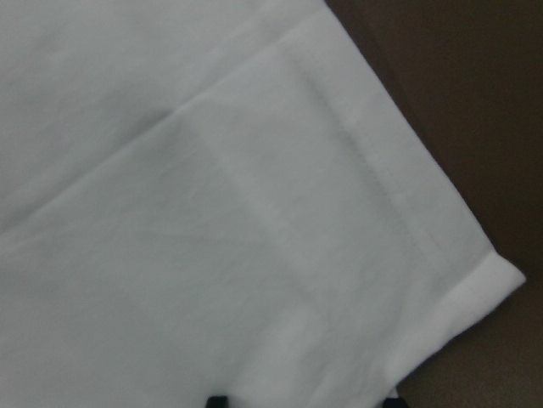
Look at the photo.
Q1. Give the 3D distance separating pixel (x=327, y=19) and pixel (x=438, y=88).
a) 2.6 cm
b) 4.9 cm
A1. b

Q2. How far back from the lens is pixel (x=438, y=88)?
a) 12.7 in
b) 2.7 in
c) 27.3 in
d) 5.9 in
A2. d

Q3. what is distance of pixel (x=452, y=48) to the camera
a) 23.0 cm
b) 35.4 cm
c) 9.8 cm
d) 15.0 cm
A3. d

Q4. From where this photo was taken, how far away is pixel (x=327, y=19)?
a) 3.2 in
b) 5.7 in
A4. b

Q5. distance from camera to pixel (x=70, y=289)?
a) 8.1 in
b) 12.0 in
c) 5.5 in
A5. c

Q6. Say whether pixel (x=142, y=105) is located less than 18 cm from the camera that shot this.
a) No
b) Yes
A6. b

